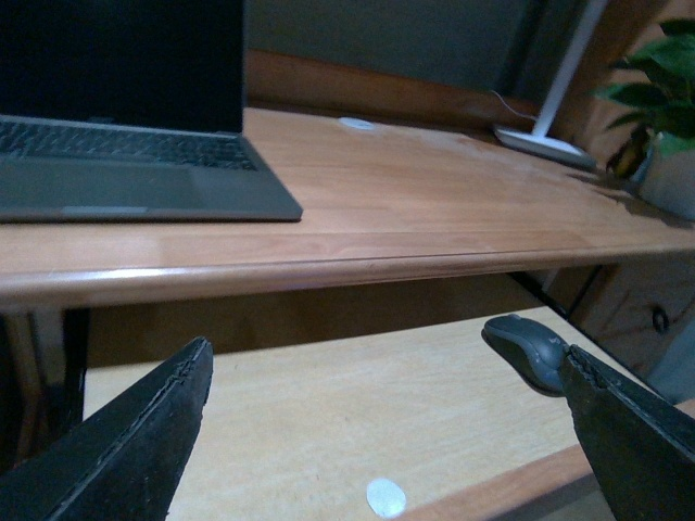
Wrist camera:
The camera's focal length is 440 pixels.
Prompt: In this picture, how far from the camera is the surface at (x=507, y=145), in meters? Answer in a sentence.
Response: The surface at (x=507, y=145) has a depth from the camera of 1.019 meters.

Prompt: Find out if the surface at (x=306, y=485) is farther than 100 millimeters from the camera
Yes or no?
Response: Yes.

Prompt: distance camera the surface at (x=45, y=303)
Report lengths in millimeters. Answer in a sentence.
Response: From the viewpoint of this photo, the surface at (x=45, y=303) is 244 millimeters away.

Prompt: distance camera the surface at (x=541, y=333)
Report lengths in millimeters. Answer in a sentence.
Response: The surface at (x=541, y=333) appears at a camera distance of 430 millimeters.

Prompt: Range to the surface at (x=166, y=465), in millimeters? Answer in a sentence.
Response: Looking through the camera, the surface at (x=166, y=465) is about 80 millimeters away.

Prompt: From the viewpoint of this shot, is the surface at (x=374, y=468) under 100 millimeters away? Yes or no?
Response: No.

